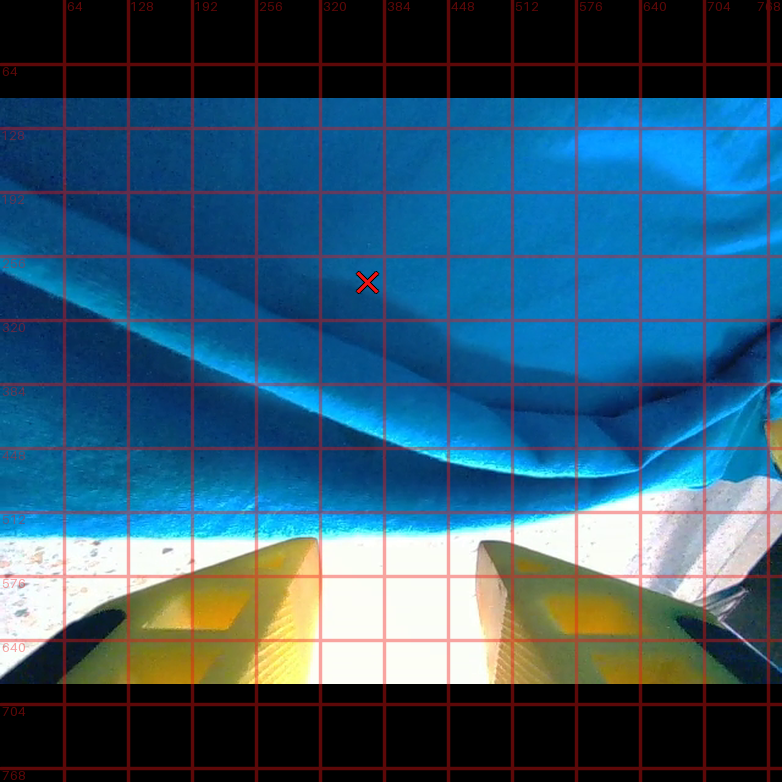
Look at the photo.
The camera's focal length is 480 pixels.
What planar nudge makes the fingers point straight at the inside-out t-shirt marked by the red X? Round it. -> Left by 1 cm, up by 4 cm.
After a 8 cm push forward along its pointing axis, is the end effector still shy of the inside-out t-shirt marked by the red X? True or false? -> False.
